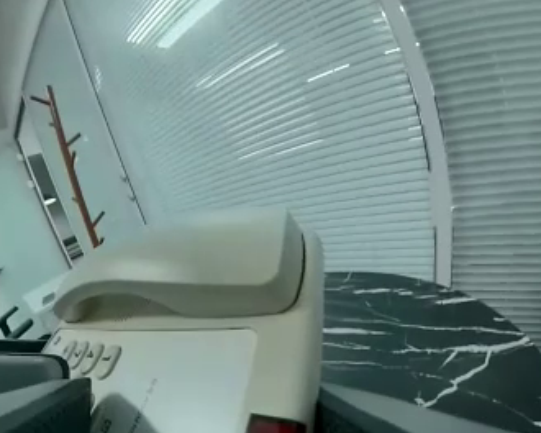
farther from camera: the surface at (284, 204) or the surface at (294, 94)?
The surface at (284, 204)
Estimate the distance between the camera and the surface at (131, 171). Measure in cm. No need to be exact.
Approx. 99 cm
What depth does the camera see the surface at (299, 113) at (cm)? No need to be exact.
Approx. 64 cm
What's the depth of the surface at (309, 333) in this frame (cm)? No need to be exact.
Approx. 7 cm
